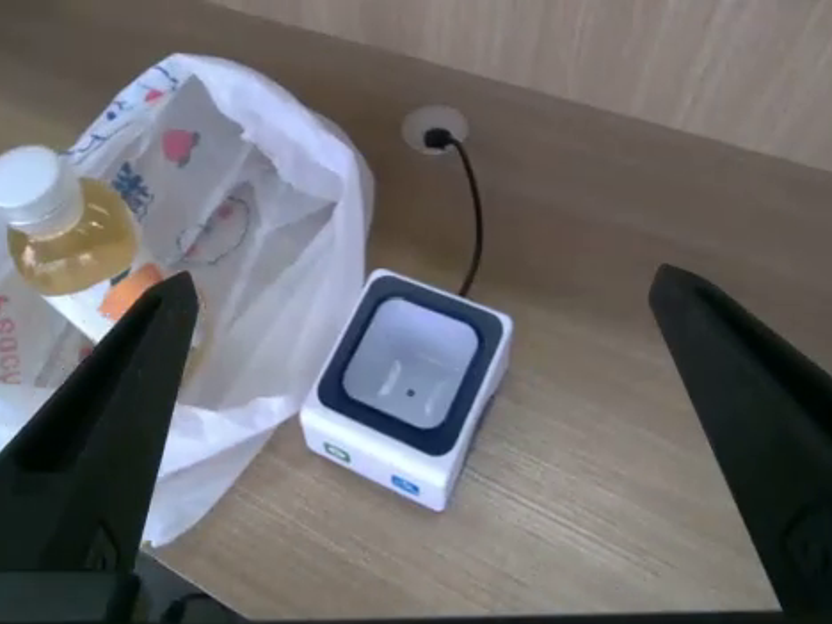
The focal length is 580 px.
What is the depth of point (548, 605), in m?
0.328
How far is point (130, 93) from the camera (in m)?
0.408
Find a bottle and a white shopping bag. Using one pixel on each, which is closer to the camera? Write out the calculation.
Bottle: pixel (79, 255), depth ~ 29.2 cm
White shopping bag: pixel (240, 176), depth ~ 48.4 cm
Depths: 29.2 < 48.4
Closer to the camera: bottle
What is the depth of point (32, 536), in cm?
6.4
